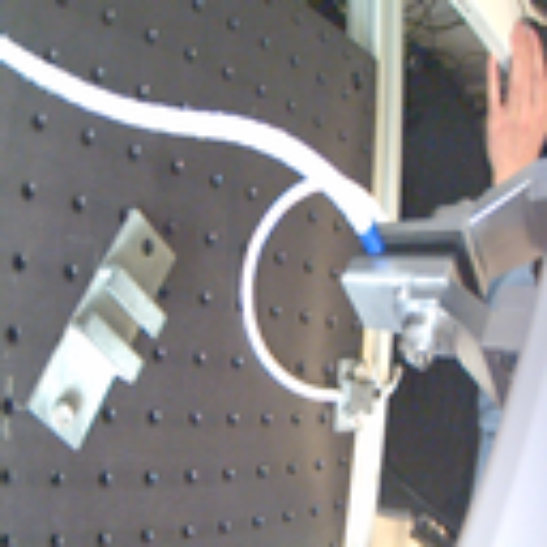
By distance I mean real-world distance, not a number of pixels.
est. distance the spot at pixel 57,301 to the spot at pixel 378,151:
26 centimetres
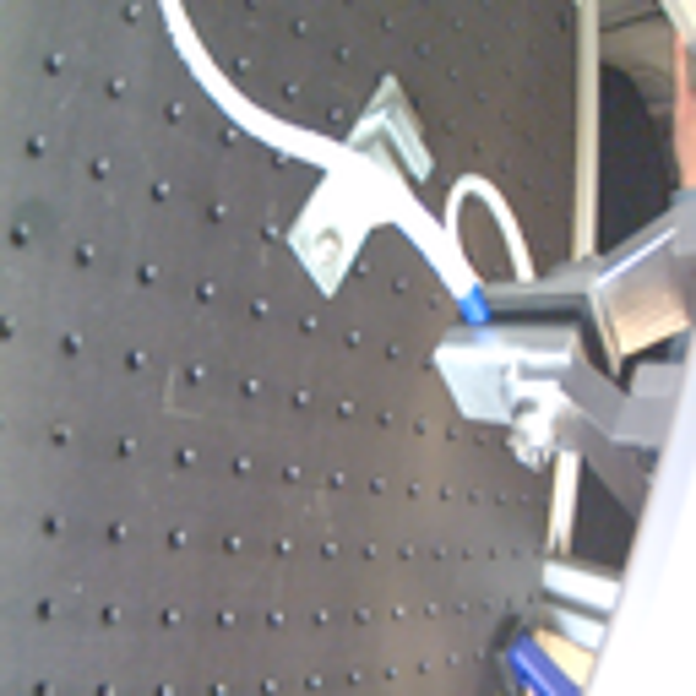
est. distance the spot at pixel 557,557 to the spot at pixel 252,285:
27 centimetres
